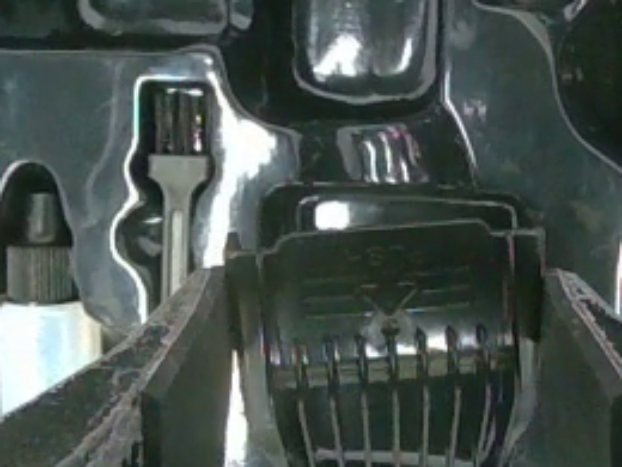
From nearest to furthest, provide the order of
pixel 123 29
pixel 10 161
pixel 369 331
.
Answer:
pixel 369 331
pixel 10 161
pixel 123 29

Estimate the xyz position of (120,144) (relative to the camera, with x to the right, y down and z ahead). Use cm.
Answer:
(-3.7, -1.8, 19.0)

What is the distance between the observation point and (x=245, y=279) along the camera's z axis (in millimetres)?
149

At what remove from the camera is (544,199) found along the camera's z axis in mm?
173

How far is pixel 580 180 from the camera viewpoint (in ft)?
0.561

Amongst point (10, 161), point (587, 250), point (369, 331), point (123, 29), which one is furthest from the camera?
point (123, 29)

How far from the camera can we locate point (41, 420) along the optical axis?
92 mm

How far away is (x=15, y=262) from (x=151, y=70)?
4.9cm

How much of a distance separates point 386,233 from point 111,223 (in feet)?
0.222

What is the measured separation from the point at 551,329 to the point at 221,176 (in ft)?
0.273

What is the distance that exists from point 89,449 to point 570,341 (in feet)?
0.193

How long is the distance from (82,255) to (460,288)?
0.275ft

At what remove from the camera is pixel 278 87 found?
0.199 metres

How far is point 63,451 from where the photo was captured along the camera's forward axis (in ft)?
0.276

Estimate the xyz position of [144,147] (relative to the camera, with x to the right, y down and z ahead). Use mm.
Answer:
(-33, -17, 189)

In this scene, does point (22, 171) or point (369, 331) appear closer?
point (369, 331)

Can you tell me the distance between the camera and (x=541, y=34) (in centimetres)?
17.1

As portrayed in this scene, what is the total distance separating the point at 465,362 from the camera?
14.5 cm

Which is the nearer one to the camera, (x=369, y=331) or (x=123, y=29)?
(x=369, y=331)

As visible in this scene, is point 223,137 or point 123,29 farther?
point 123,29

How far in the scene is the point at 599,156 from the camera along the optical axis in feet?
0.555

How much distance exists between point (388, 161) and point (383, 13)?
1.66 inches

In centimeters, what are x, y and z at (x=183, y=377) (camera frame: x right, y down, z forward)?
(-1.3, 1.5, 10.3)
